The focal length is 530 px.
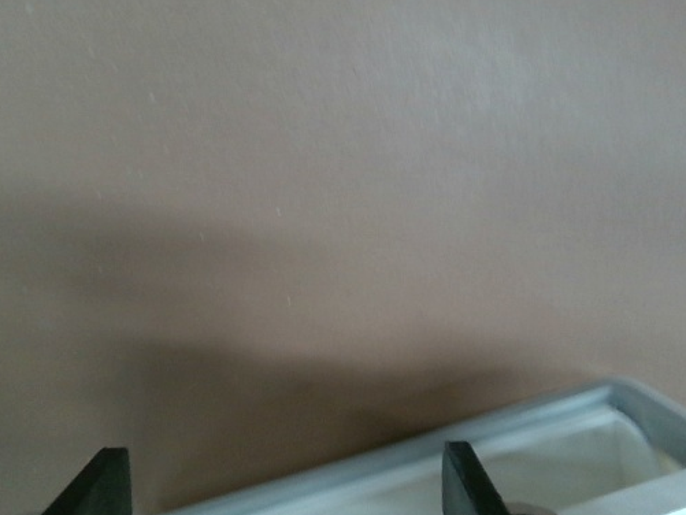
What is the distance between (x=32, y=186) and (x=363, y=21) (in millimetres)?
174

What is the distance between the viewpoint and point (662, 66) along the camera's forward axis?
26.4cm

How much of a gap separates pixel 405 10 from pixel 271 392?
0.199 m

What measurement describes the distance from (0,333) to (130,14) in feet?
0.548

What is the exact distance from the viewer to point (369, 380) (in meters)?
0.281

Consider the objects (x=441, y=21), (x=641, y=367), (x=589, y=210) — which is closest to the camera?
(x=441, y=21)

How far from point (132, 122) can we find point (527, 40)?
191 mm

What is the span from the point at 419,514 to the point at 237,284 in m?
0.145

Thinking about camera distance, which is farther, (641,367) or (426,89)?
(641,367)

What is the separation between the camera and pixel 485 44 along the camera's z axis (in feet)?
0.830

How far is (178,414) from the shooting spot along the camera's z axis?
274 mm

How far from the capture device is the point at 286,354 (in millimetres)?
274

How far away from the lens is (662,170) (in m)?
0.274

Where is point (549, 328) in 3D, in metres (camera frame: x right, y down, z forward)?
(0.110, 0.038, 0.286)

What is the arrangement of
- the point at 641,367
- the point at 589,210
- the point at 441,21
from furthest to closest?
the point at 641,367, the point at 589,210, the point at 441,21

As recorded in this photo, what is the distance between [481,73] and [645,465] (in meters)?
0.202

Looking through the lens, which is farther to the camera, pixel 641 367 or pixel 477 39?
pixel 641 367

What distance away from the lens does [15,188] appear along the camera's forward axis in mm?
243

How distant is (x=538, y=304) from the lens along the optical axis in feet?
0.926

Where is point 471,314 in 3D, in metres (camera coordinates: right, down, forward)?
(0.067, 0.030, 0.280)

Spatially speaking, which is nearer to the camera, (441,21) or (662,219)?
(441,21)

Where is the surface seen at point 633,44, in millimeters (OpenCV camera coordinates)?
(140, -103, 260)

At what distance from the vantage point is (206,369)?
271mm
